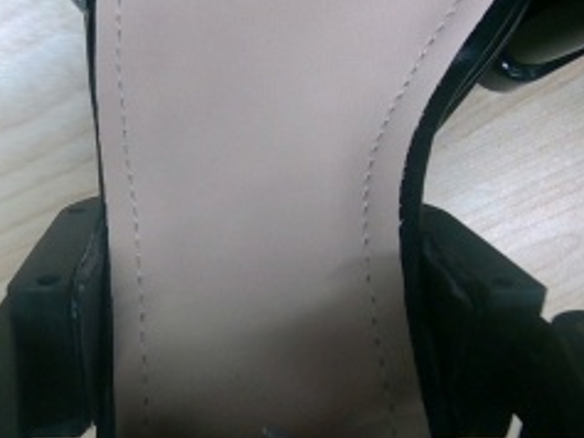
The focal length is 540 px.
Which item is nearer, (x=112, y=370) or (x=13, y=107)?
(x=112, y=370)

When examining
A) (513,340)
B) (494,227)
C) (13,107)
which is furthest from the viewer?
(494,227)

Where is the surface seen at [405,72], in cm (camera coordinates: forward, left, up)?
(8.9, -1.7, 2.3)

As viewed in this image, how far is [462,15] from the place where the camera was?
0.294 feet

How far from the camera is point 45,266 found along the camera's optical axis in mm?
75

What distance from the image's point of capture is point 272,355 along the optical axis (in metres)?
0.084

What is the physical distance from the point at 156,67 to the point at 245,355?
0.050 metres

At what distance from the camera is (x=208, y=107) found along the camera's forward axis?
0.291 feet

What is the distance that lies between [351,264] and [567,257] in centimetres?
13.5

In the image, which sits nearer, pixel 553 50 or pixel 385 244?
pixel 385 244

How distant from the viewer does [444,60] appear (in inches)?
3.53

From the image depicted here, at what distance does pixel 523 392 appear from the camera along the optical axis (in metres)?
0.078

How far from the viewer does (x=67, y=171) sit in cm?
16.0

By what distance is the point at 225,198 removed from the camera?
0.288 ft

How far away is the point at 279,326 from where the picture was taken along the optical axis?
85mm

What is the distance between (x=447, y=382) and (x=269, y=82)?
2.14 inches

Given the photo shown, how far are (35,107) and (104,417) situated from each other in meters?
0.114

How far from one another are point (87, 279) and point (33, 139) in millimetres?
102

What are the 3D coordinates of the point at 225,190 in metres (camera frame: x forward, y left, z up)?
(0.088, 0.011, 0.005)

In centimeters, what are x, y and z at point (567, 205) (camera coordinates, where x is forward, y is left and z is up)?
(19.4, -9.0, 0.4)

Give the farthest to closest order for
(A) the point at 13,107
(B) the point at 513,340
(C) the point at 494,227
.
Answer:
(C) the point at 494,227 → (A) the point at 13,107 → (B) the point at 513,340

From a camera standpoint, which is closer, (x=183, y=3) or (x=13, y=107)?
(x=183, y=3)
